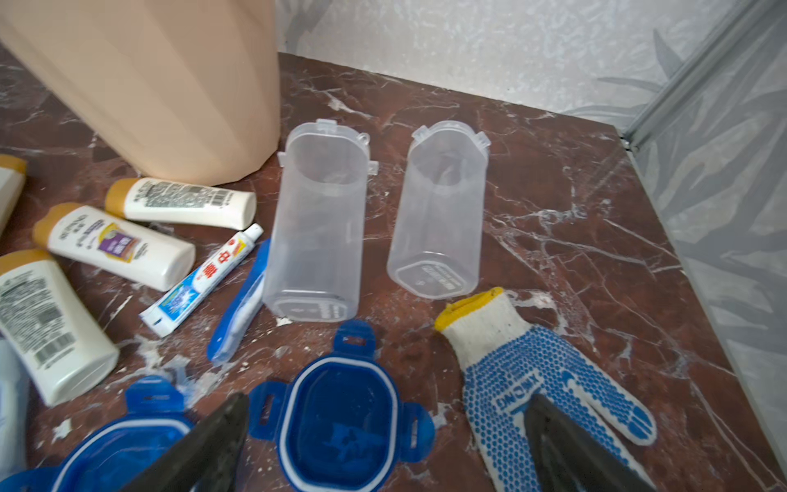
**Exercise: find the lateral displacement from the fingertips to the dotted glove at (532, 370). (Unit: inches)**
It comes to 4.7 inches right.

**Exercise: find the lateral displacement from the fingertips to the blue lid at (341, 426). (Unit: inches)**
It comes to 1.2 inches left.

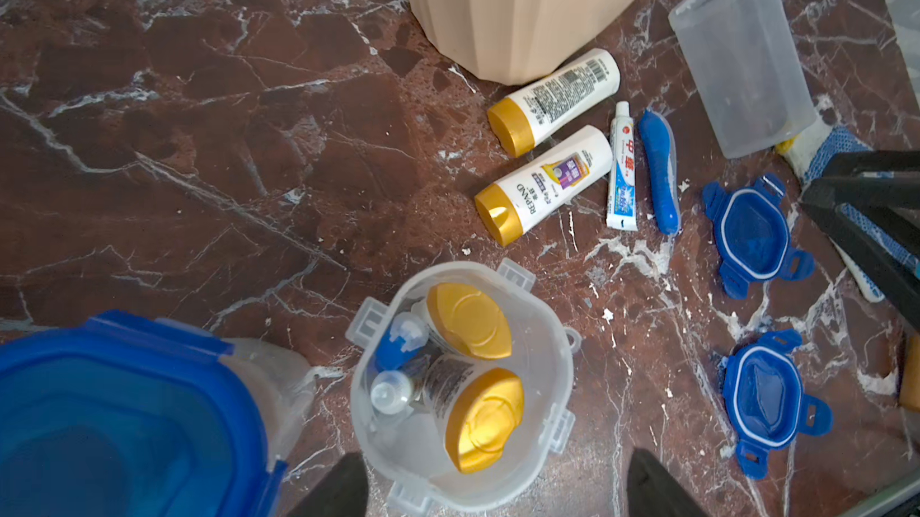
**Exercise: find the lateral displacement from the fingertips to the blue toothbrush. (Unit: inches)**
It comes to 5.8 inches right.

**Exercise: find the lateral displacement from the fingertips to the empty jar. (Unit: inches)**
It comes to 8.3 inches right.

